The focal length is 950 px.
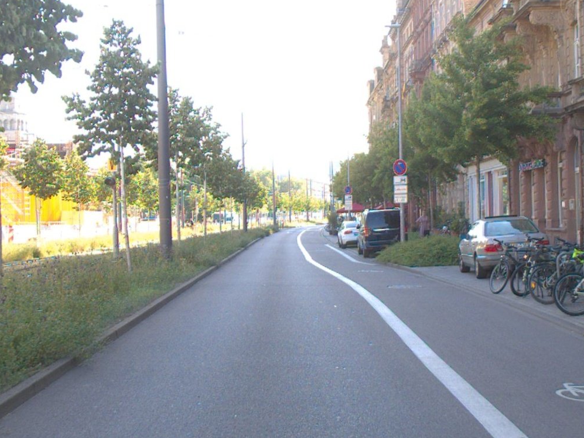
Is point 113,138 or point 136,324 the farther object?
point 113,138

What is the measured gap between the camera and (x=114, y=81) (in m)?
21.2

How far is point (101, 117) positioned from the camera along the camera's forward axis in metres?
22.0

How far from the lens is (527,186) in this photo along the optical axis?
43.1 metres

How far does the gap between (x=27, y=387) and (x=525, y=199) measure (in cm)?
3732

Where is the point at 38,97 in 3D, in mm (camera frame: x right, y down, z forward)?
(-3122, -1426, 11704)

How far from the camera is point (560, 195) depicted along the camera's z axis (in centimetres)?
3869

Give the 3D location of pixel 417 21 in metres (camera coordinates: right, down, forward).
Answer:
(10.54, -15.70, 79.00)

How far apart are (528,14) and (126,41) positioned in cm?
2082

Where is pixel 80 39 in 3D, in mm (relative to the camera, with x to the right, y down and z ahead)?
(-2756, -2234, 12378)

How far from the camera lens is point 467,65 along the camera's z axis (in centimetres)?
3127

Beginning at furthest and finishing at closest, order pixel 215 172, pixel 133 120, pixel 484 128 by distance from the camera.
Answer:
pixel 215 172, pixel 484 128, pixel 133 120

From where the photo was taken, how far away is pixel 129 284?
62.1 ft

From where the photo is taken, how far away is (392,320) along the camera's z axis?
1474cm

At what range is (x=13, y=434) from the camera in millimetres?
6916

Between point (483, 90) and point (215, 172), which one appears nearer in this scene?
point (483, 90)

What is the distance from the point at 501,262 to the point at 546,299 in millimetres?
2248

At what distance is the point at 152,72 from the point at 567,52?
20590 millimetres

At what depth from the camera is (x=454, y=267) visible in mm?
28517

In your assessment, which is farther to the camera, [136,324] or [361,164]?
[361,164]

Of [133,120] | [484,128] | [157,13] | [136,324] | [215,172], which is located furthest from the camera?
[215,172]

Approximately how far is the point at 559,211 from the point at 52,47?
30.3 metres

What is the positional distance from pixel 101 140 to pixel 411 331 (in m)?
10.8
